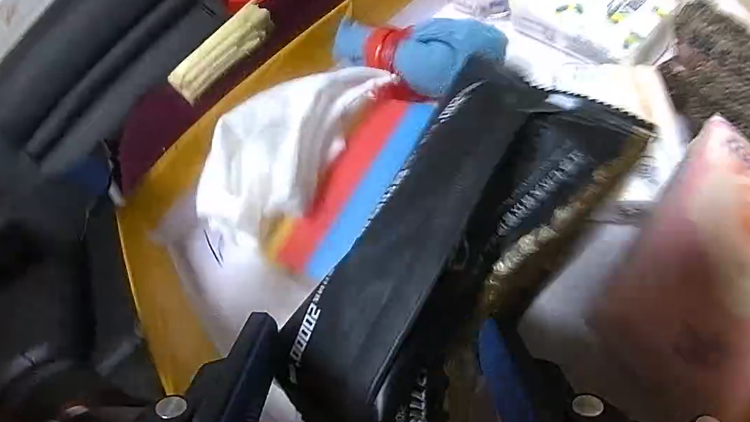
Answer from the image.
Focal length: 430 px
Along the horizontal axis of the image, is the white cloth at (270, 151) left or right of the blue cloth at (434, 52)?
left

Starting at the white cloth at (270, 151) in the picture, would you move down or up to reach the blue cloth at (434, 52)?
up

